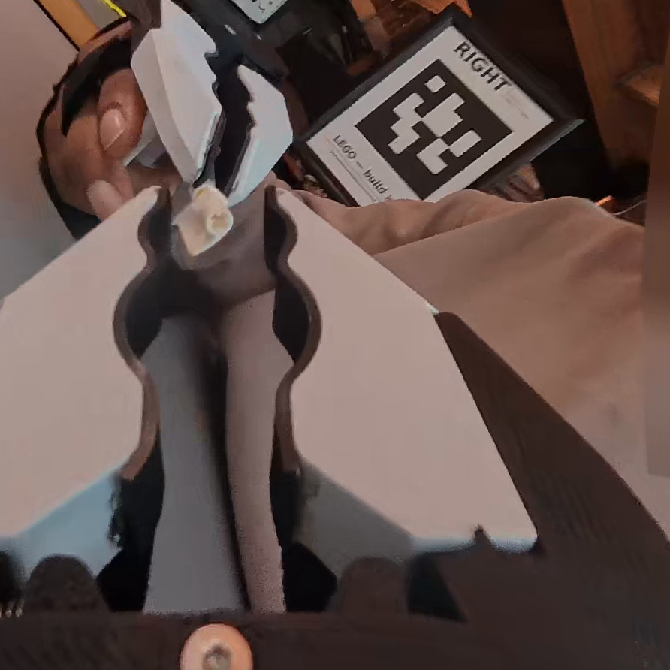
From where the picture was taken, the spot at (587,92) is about 183.9 inches away.
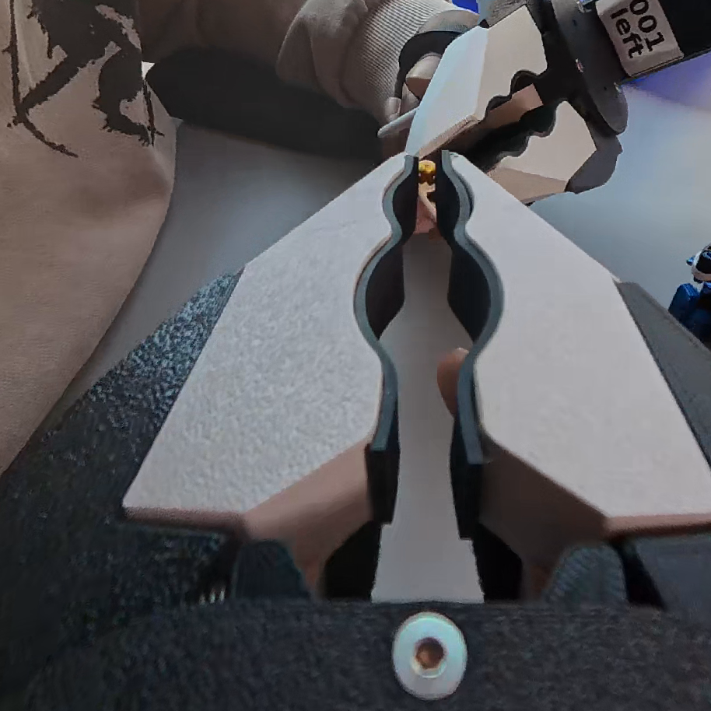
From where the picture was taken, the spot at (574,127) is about 8.6 inches away.
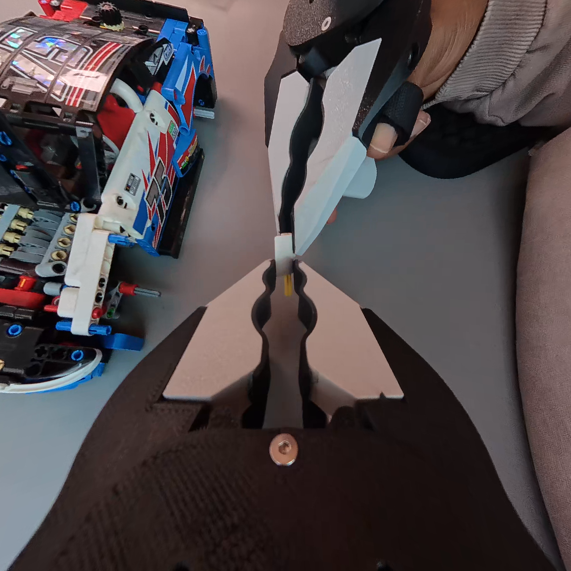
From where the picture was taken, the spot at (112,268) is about 6.4 inches away.
